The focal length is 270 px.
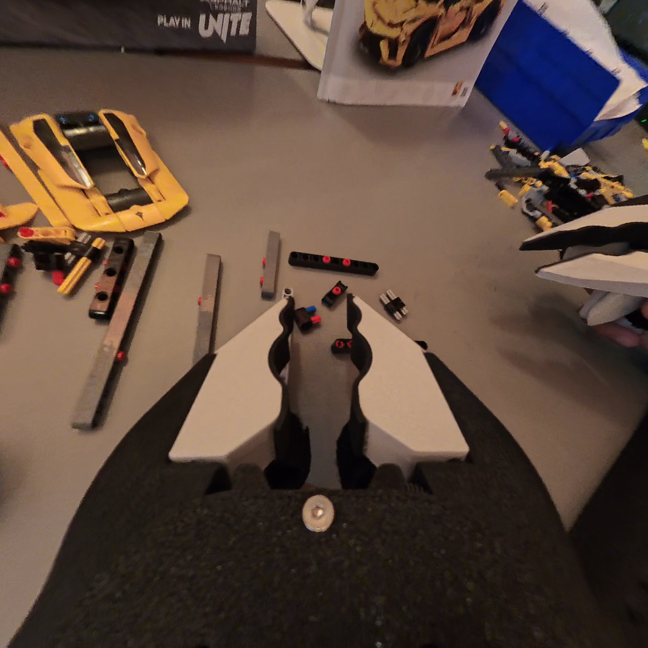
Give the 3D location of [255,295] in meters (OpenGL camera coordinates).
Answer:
(-0.047, 0.020, -0.184)

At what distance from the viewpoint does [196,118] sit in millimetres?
240

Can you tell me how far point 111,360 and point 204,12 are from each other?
335 millimetres

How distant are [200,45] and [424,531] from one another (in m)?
0.415

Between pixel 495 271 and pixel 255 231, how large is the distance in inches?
9.23

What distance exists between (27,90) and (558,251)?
0.517 metres

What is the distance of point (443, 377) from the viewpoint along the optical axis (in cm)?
8.4

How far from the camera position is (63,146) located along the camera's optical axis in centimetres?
16.8

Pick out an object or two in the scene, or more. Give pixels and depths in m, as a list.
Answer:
- black beam [333,263]: 0.209 m
- desk [315,158]: 0.266 m
- booklet [403,52]: 0.309 m
- short black connector [334,293]: 0.194 m
- yellow car panel [98,171]: 0.189 m
- blue bin [547,73]: 0.398 m

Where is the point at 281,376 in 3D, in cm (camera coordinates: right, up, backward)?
(-2.5, -3.1, -16.0)

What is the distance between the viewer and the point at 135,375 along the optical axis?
144mm

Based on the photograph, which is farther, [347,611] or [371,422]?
[371,422]

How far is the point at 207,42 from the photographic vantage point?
0.902 feet

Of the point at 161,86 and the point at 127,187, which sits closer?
the point at 127,187

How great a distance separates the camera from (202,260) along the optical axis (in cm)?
18.4

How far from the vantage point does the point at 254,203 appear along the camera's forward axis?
0.718 ft

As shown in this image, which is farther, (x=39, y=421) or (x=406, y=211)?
(x=406, y=211)

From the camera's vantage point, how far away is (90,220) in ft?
0.539
